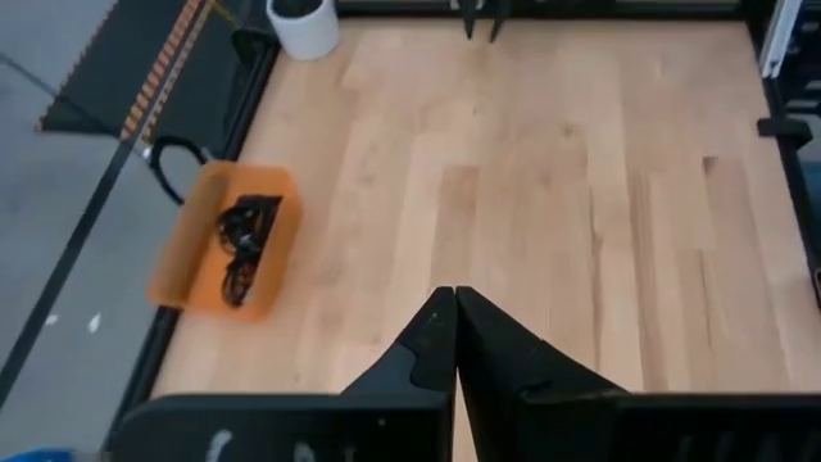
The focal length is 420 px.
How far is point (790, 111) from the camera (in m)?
0.566
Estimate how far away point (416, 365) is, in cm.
6.4
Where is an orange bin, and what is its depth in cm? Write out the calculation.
Position in the image: (186, 282)
Endpoints: (208, 311), (249, 166)
Span in pixels = sqrt((249 - 208)**2 + (311 - 166)**2) = 151 px
Physical span ~ 18.7 cm
Depth = focal length * physical span / span in pixels = 420 * 18.7 / 151 = 52.0 cm
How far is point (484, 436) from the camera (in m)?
0.077
